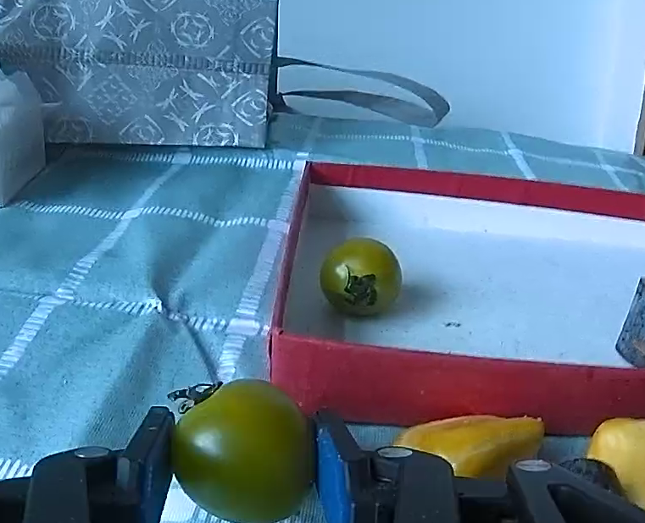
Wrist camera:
Question: What's the range from the camera to point x=6, y=502, in inches? A rough figure will do. Tell me briefly.
Answer: The camera is 3 inches from point x=6, y=502.

Question: Along the viewing direction, how far away is point x=325, y=82, in inches? A rough figure will do. Tell me briefly.
Answer: I'd estimate 22 inches.

Question: Okay, point x=2, y=270 versus point x=617, y=381: which one's closer to the camera? Tell me briefly.
Answer: Point x=617, y=381.

Question: Depth to point x=553, y=225, please. Give it in inches. A rough figure will do. Tell me briefly.
Answer: Its depth is about 15 inches.

Question: distance camera point x=154, y=436
Give it in inches. A rough figure will do. Tell me briefly.
Answer: Its depth is about 5 inches.

